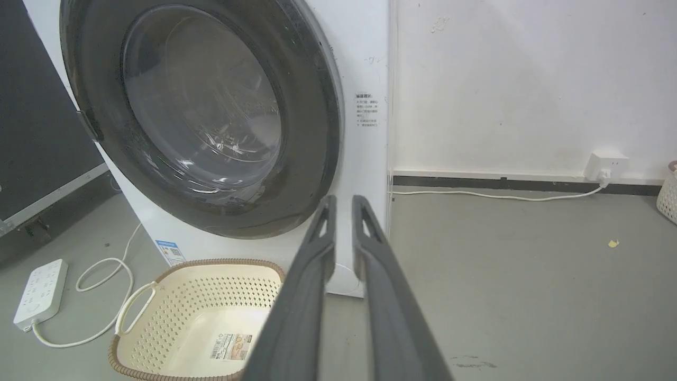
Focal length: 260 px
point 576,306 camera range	565 millimeters
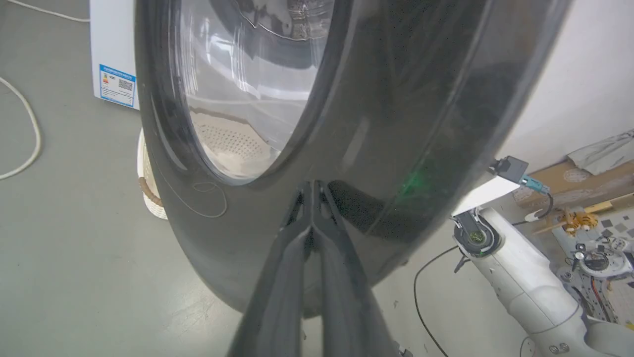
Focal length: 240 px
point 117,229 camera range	487 millimeters
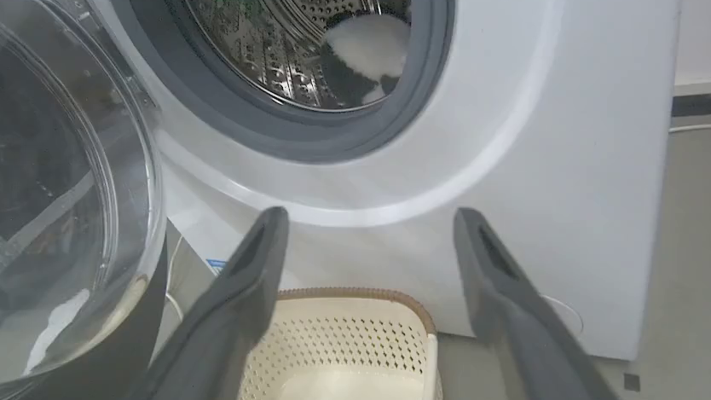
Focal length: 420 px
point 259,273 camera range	89 millimeters
